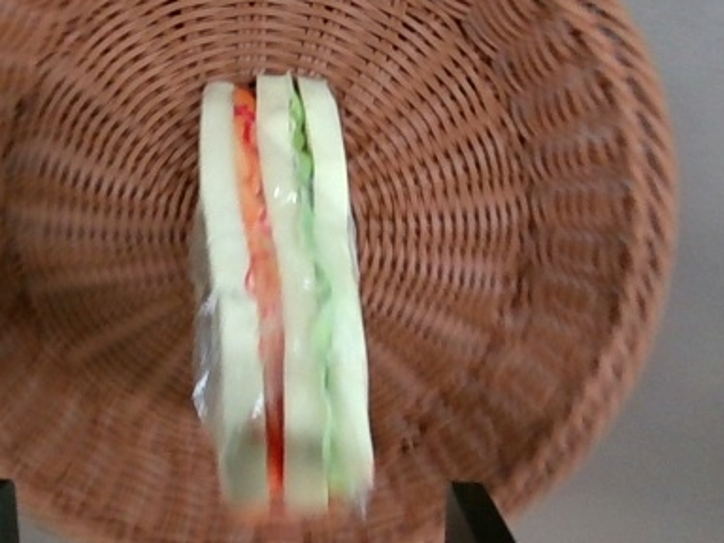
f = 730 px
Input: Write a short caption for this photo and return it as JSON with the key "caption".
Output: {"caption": "A wrapped sandwich lying in a brown woven basket"}
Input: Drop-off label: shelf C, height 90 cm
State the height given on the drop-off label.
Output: The label gives a height of 90 cm.
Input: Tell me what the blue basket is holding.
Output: The basket is brown; it holds a sandwich.
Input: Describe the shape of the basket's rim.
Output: The basket's rim is rounded.
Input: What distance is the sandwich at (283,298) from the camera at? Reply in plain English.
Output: The depth is 8.8 in.
